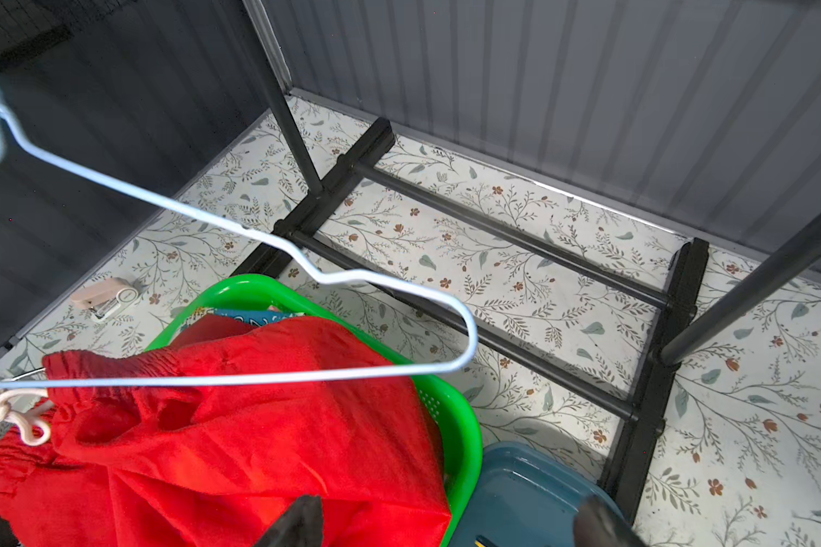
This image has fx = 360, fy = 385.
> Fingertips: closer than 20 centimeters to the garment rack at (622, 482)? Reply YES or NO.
NO.
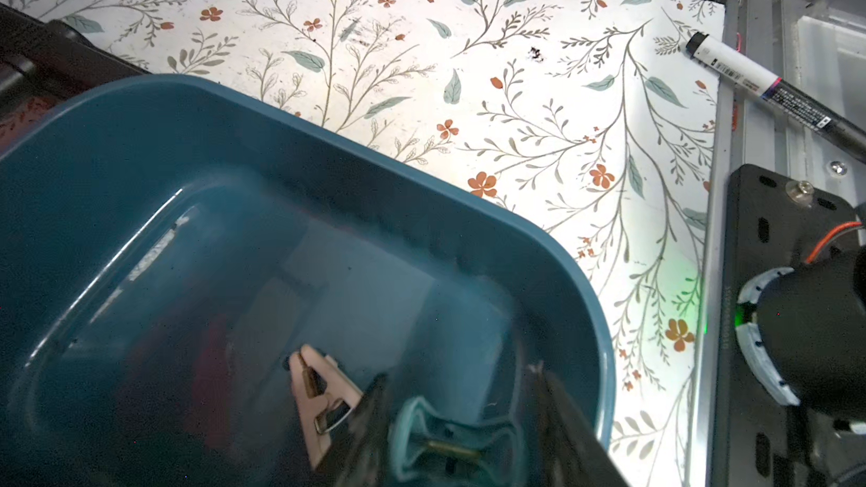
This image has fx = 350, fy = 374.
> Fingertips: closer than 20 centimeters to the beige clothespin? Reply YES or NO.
YES.
